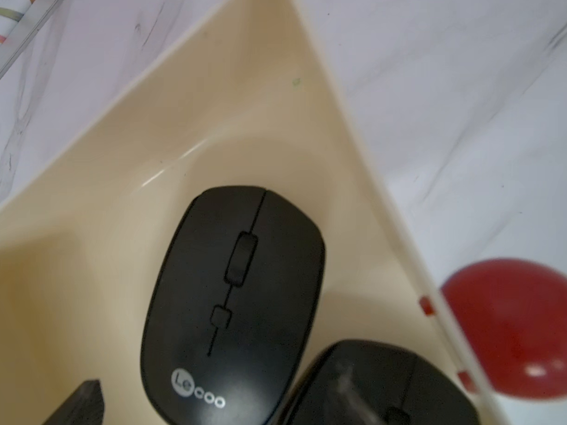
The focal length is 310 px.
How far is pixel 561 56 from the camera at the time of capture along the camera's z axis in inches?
9.22

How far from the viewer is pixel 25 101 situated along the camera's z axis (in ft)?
1.02

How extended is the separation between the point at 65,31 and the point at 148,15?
10.4cm

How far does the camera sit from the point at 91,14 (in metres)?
0.28

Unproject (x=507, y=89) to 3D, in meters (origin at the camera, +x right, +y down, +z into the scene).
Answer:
(0.138, -0.073, 0.241)

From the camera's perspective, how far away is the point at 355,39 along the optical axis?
25.0cm

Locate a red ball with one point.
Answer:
(524, 329)

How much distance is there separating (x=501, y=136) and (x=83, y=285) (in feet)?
0.91

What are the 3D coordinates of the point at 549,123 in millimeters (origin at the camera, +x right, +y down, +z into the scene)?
(160, -50, 239)

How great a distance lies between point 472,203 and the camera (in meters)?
0.25

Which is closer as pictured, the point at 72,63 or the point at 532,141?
the point at 532,141

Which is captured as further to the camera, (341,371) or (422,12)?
(422,12)

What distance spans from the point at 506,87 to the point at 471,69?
0.02 meters

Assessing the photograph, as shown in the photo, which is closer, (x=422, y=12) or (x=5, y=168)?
(x=422, y=12)

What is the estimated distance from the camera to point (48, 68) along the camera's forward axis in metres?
0.30

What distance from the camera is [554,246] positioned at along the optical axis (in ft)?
0.81

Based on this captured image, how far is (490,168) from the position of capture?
0.25 metres

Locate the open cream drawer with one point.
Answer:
(345,117)

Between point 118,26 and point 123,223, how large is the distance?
23.0cm
